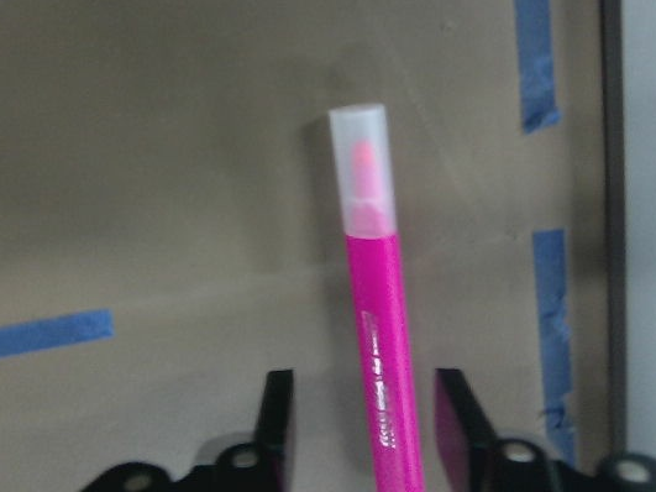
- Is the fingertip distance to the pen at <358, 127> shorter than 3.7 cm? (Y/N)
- N
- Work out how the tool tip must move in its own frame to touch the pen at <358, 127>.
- left 0.1 cm / up 7.6 cm / forward 1.0 cm
